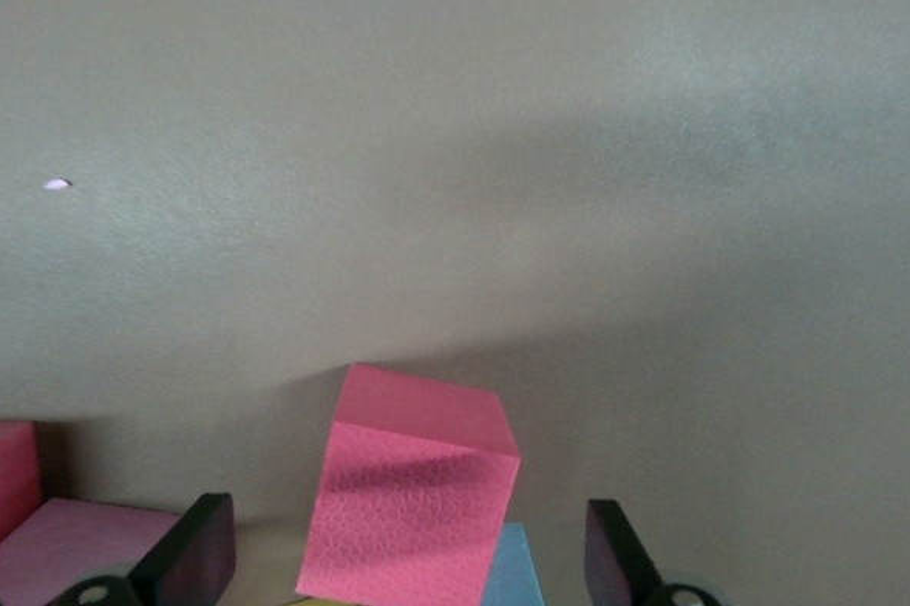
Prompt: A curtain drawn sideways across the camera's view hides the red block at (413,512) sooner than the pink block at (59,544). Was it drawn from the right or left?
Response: right

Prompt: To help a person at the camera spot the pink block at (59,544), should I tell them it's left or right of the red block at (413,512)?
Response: left

